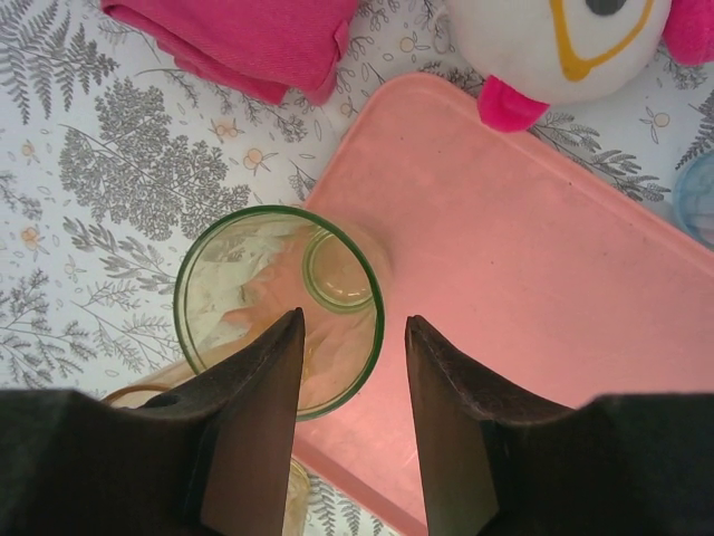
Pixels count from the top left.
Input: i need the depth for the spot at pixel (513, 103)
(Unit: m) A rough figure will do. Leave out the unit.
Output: 0.24
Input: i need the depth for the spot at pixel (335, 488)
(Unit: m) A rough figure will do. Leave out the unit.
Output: 0.33
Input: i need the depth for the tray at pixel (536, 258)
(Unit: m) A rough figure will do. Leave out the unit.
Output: 0.28
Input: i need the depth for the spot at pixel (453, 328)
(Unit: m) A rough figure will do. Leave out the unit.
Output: 0.29
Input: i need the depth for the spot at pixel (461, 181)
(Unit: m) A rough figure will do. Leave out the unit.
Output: 0.28
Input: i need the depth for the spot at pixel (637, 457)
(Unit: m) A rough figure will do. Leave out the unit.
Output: 0.03
